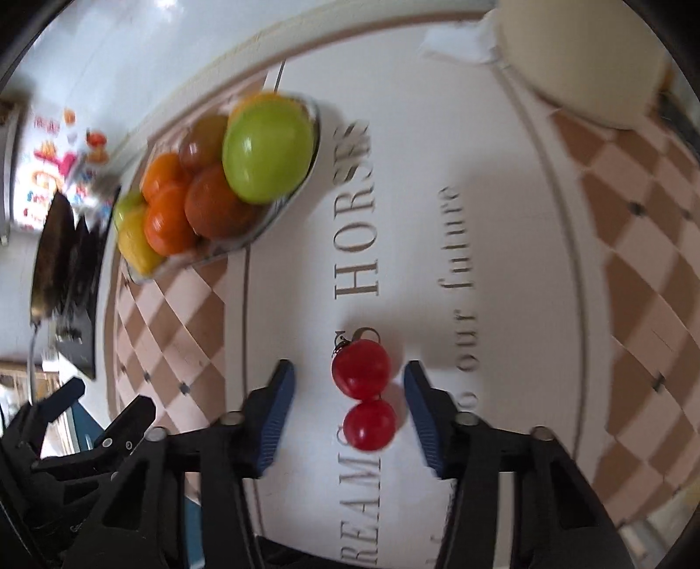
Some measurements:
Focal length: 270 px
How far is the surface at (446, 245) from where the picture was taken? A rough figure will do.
around 148 millimeters
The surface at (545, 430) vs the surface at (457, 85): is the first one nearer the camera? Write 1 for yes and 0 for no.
1
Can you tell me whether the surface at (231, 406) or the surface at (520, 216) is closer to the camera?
the surface at (520, 216)
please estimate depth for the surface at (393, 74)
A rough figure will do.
around 181 millimeters
